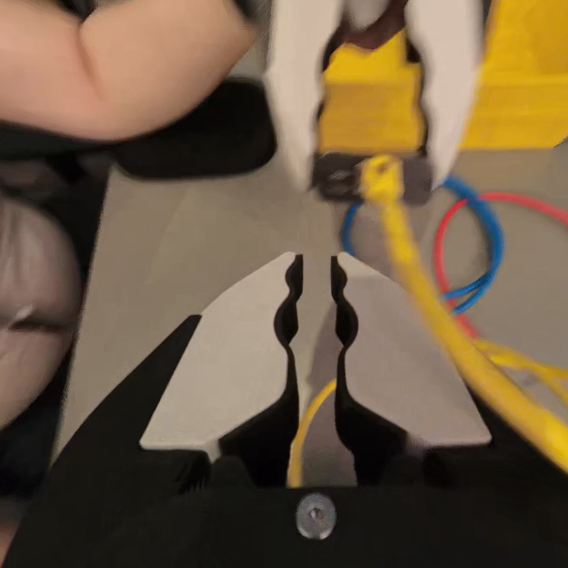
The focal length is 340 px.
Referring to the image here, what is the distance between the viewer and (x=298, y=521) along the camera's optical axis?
0.051m

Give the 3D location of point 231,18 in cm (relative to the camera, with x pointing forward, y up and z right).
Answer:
(25.2, 19.4, -3.6)

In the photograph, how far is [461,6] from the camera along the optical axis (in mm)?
134

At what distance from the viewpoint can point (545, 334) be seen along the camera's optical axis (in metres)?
0.284

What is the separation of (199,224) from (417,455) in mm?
341

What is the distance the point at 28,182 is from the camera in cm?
140.6

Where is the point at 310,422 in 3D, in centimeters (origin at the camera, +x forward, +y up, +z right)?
(29.6, -11.8, 2.6)

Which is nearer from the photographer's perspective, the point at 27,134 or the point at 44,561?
the point at 44,561

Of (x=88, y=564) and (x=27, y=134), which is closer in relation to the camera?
(x=88, y=564)

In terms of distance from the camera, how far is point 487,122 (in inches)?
11.99

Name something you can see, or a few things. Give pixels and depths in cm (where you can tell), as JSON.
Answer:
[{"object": "switch", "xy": [333, 179], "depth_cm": 14.7}, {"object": "yellow plug", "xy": [381, 176], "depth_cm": 13.1}, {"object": "yellow cord", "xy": [466, 354]}, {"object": "yellow bin", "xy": [532, 44], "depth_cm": 36.6}]

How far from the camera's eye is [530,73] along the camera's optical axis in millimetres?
364

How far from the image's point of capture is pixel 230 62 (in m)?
0.293

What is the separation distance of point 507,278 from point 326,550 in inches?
13.08

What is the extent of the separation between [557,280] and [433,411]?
324 mm

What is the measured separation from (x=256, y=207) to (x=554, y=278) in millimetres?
301

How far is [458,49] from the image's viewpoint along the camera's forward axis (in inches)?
5.48

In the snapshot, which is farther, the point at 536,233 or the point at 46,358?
the point at 46,358
